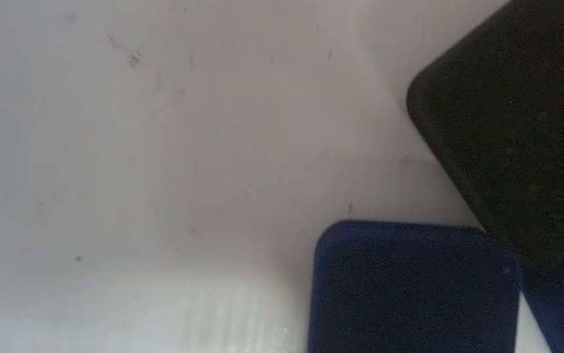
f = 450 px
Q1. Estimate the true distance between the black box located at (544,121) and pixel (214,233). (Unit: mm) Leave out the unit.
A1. 96

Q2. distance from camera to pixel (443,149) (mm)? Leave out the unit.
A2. 110

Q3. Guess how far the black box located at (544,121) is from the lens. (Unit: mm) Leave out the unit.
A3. 108

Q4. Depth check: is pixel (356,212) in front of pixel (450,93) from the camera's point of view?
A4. nope

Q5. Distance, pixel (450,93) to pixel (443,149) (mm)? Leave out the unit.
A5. 13

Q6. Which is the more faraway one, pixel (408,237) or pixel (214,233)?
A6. pixel (214,233)

